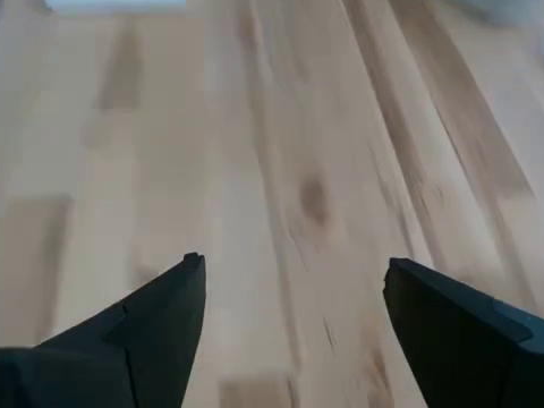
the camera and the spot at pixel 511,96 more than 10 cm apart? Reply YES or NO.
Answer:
YES
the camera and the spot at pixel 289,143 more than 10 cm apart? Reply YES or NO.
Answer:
YES
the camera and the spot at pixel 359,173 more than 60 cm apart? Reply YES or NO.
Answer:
NO
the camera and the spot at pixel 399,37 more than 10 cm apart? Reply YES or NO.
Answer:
YES
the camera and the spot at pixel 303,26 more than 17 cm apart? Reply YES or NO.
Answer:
YES
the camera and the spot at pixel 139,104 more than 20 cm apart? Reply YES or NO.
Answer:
YES
